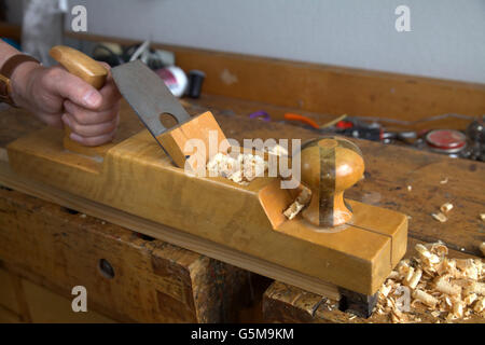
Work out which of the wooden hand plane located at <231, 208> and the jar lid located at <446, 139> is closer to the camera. The wooden hand plane.
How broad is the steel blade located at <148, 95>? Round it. About 4cm.
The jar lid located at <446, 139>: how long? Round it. About 6cm.
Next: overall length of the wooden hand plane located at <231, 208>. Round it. About 43cm.
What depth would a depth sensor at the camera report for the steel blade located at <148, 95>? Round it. About 83cm.
